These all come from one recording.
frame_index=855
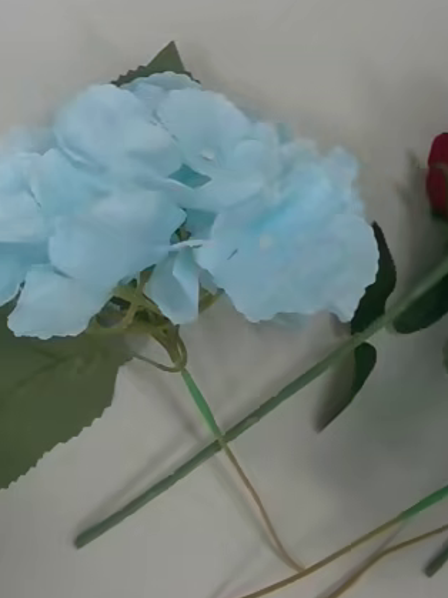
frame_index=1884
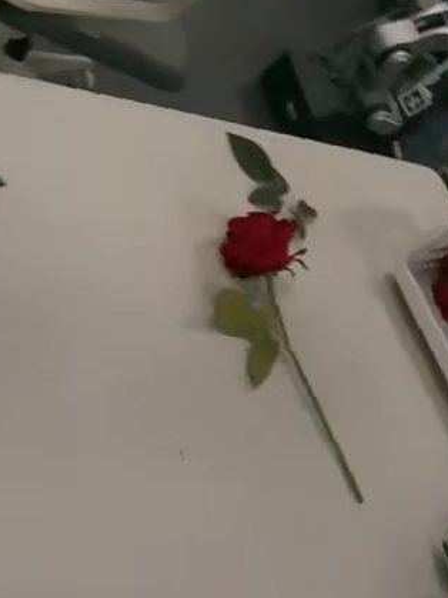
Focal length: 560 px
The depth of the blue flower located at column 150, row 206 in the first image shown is 151 mm.
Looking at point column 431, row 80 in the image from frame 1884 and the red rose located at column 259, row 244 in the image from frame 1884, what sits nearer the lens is the red rose located at column 259, row 244 in the image from frame 1884.
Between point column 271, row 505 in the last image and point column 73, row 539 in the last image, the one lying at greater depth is point column 271, row 505 in the last image.
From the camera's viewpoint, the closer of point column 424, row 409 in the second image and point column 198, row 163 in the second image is point column 198, row 163 in the second image.
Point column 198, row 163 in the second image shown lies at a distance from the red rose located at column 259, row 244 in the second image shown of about 137 mm.
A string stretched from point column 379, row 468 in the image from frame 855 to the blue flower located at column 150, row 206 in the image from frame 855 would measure 262 mm.
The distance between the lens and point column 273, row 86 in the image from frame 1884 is 2491 mm.
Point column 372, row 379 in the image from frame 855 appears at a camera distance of 317 mm.
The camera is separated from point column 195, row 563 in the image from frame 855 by 321 mm.
